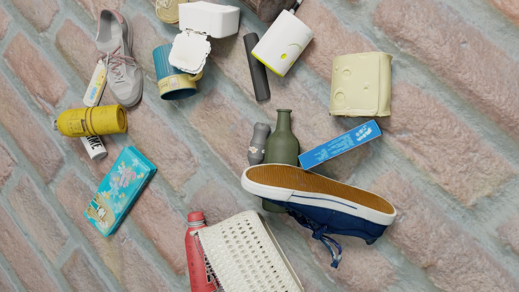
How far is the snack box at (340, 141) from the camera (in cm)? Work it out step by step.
Endpoints: (300, 164), (378, 126)
Real size ≈ 16.6 cm
Apparent size = √((378 − 300)² + (164 − 126)²) = 87 px
Focal length ≈ 370 px
Distance from the camera = focal length × real size / apparent size = 370 × 16.6 / 87 = 70.6 cm
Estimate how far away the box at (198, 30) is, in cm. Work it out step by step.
Endpoints: (197, 1), (197, 73)
Real size ≈ 14.9 cm
Apparent size = 73 − 1 = 72 px
Distance from the camera = focal length × real size / apparent size = 370 × 14.9 / 72 = 76.6 cm
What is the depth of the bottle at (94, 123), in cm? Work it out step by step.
Endpoints: (53, 125), (126, 118)
Real size ≈ 17.8 cm
Apparent size = √((126 − 53)² + (125 − 118)²) = 73 px
Distance from the camera = focal length × real size / apparent size = 370 × 17.8 / 73 = 90.2 cm
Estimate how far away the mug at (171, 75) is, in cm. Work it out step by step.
Endpoints: (168, 43), (180, 99)
Real size ≈ 12.7 cm
Apparent size = √((180 − 168)² + (99 − 43)²) = 57 px
Distance from the camera = focal length × real size / apparent size = 370 × 12.7 / 57 = 82.4 cm
